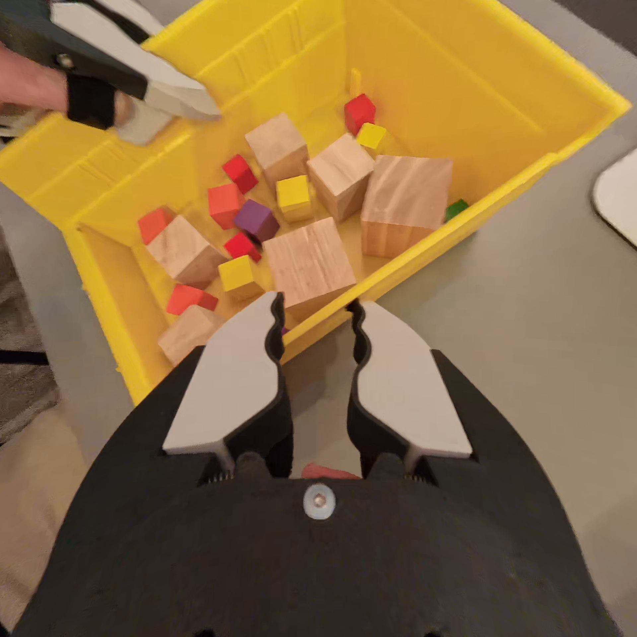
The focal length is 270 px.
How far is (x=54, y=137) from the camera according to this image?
172mm

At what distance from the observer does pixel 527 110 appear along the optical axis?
142mm

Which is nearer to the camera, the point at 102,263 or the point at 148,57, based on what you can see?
the point at 148,57

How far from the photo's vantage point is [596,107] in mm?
120

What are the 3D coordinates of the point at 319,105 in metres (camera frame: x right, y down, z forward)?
(0.001, -0.200, 0.251)

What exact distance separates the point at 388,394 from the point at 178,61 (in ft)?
0.803

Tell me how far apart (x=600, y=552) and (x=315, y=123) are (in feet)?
1.260

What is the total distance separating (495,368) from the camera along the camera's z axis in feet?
0.640

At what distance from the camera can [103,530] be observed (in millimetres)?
48

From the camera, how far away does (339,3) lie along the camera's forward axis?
0.197 m

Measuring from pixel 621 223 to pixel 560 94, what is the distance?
133 mm

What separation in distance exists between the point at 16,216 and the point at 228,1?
322 mm

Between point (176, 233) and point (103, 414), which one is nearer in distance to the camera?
point (176, 233)

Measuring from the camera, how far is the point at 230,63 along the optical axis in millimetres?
192

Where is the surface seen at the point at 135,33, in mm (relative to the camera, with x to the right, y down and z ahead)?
(-114, -179, 167)

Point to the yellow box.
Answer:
(482, 79)

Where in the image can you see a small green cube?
(456, 208)

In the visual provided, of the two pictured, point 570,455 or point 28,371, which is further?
point 28,371

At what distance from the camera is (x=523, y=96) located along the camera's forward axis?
140 millimetres
